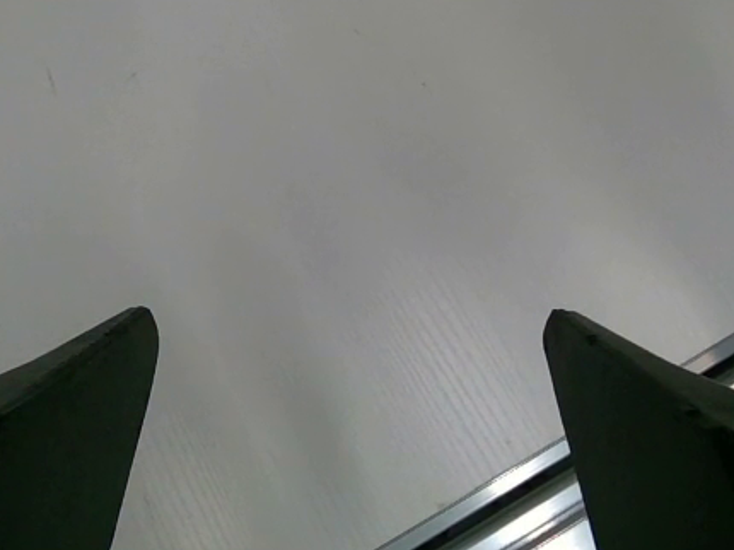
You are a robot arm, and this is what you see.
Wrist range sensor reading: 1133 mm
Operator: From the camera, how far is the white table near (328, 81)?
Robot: From where the picture was taken, the white table near (328, 81) is about 38.7 cm away.
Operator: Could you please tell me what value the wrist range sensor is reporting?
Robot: The wrist range sensor is reporting 1133 mm.
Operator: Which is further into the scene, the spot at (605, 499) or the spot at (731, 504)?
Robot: Comparing the spot at (731, 504) and the spot at (605, 499), the more distant object is the spot at (605, 499).
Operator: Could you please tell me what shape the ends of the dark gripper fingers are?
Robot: They taper to narrow, slightly rounded tips.
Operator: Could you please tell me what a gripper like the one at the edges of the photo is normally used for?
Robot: It is normally used for grasping and holding objects.
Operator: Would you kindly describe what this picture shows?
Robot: Two dark gripper fingers are held over a mostly bare, pale grey surface, with shiny metallic strips running diagonally across the lower right corner.
